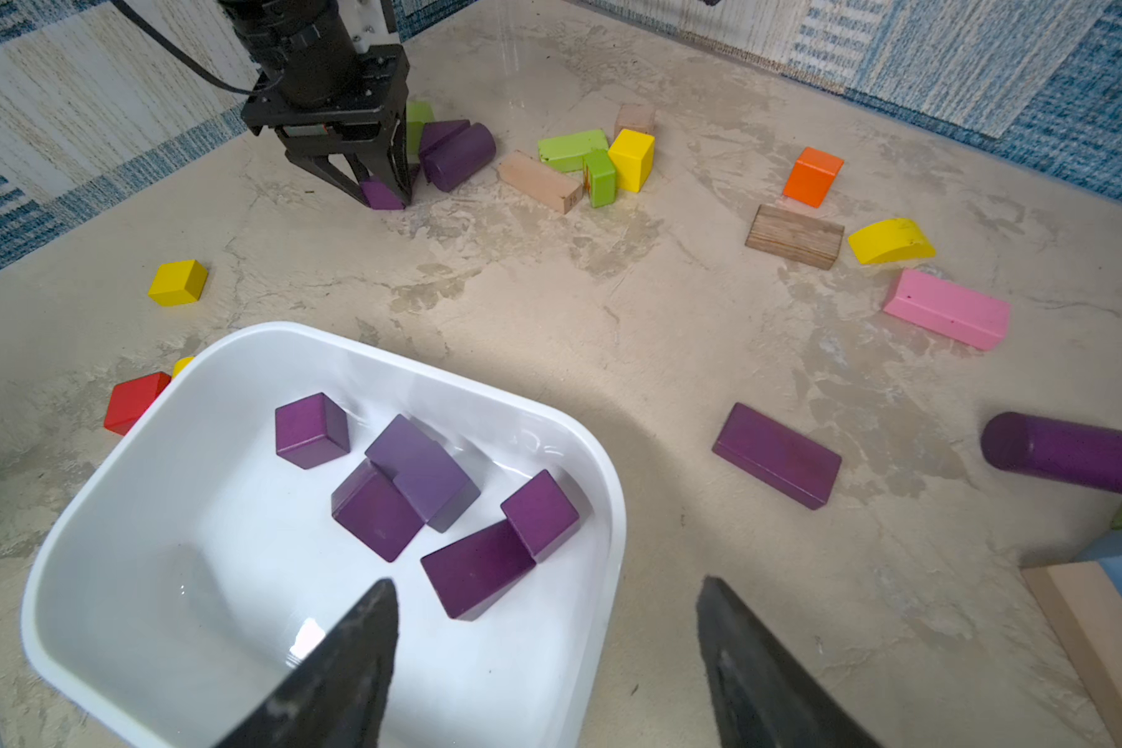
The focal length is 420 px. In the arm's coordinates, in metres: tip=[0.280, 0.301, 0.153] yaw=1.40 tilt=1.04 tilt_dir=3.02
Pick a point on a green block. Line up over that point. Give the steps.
Green block: at (599, 167)
Spot straight below the gripper: (571, 638)
Error right in the image ≈ 0.030 m
Error up in the image ≈ 0.297 m
Image right, in the arm's axes = (cos(yaw), sin(yaw)) = (cos(1.40), sin(1.40)) = (0.170, 0.985)
Image up, in the arm's axes = (-sin(yaw), cos(yaw)) = (-0.985, 0.170)
Move = error right × image right + error up × image up = 0.030 × (0.170, 0.985) + 0.297 × (-0.985, 0.170) = (-0.287, 0.080) m
New position = tip + move = (0.280, 0.301) + (-0.287, 0.080) = (-0.007, 0.381) m
Distance to move = √((-0.287)² + 0.080²) = 0.298 m
Lined up before the move (within 0.02 m)? 0.298 ≥ 0.02, so no
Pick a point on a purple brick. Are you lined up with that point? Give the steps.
Purple brick: at (757, 445)
Spot straight below the gripper: (571, 638)
Error right in the image ≈ 0.107 m
Error up in the image ≈ 0.086 m
Image right, in the arm's axes = (cos(yaw), sin(yaw)) = (cos(1.40), sin(1.40)) = (0.170, 0.985)
Image up, in the arm's axes = (-sin(yaw), cos(yaw)) = (-0.985, 0.170)
Move = error right × image right + error up × image up = 0.107 × (0.170, 0.985) + 0.086 × (-0.985, 0.170) = (-0.067, 0.120) m
New position = tip + move = (0.280, 0.301) + (-0.067, 0.120) = (0.213, 0.421) m
Distance to move = √((-0.067)² + 0.120²) = 0.137 m
Lined up (within 0.02 m)? 0.137 ≥ 0.02, so no
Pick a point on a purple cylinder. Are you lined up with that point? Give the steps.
Purple cylinder: at (450, 164)
Spot straight below the gripper: (571, 638)
Error right in the image ≈ -0.095 m
Error up in the image ≈ 0.319 m
Image right, in the arm's axes = (cos(yaw), sin(yaw)) = (cos(1.40), sin(1.40)) = (0.170, 0.985)
Image up, in the arm's axes = (-sin(yaw), cos(yaw)) = (-0.985, 0.170)
Move = error right × image right + error up × image up = -0.095 × (0.170, 0.985) + 0.319 × (-0.985, 0.170) = (-0.330, -0.039) m
New position = tip + move = (0.280, 0.301) + (-0.330, -0.039) = (-0.050, 0.262) m
Distance to move = √((-0.330)² + (-0.039)²) = 0.332 m
Lined up (within 0.02 m)? 0.332 ≥ 0.02, so no
